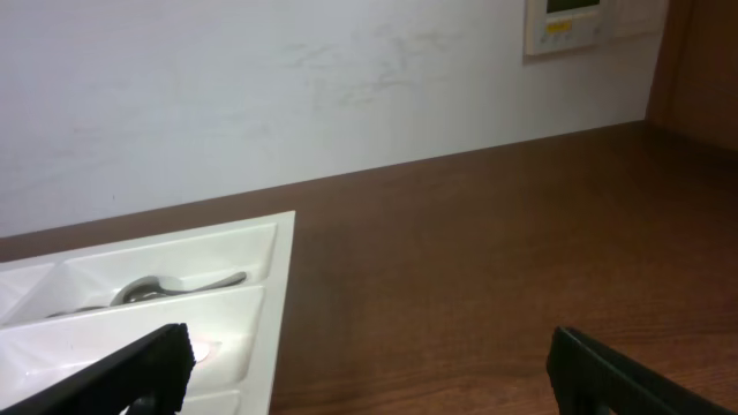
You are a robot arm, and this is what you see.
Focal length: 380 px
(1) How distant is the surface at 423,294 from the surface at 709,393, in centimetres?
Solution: 20.3 cm
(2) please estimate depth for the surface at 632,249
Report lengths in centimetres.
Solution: 36.3 cm
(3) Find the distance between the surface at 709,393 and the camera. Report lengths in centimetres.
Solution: 23.6 cm
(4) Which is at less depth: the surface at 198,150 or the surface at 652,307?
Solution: The surface at 652,307
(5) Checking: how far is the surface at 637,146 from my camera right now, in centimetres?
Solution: 55.6 cm
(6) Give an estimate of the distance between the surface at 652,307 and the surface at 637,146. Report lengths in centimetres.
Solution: 35.4 cm
